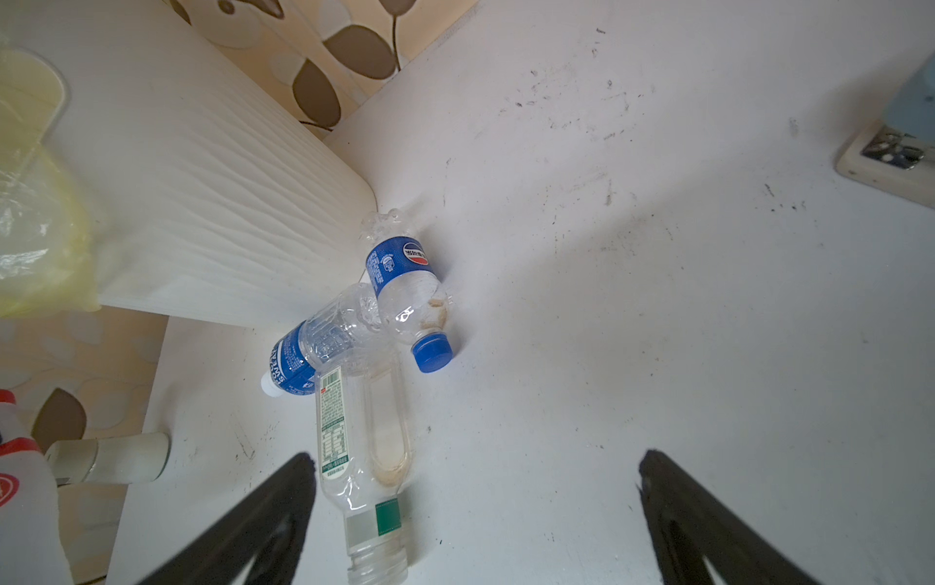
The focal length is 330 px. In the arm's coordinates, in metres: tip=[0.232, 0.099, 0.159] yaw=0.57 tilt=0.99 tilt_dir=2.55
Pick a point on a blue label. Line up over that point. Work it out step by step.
Blue label: at (303, 355)
Going straight down, the gripper lands at: (597, 456)
Error right in the image ≈ -0.249 m
Error up in the image ≈ 0.075 m
Image right, in the arm's axes = (cos(yaw), sin(yaw)) = (cos(0.57), sin(0.57)) = (0.842, 0.540)
Image up, in the arm's axes = (-sin(yaw), cos(yaw)) = (-0.540, 0.842)
Move = error right · image right + error up · image up = -0.249 · (0.842, 0.540) + 0.075 · (-0.540, 0.842) = (-0.250, -0.071) m
New position = tip + move = (0.232, 0.099) + (-0.250, -0.071) = (-0.018, 0.028) m
Distance to move = √((-0.250)² + (-0.071)²) = 0.260 m
Lined up already (within 0.02 m)? 0.260 ≥ 0.02, so no
